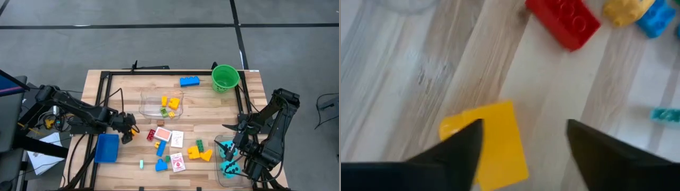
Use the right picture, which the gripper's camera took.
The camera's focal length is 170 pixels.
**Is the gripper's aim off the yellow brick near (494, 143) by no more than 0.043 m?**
yes

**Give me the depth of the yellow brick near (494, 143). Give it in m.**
It's roughly 0.127 m from the lens.

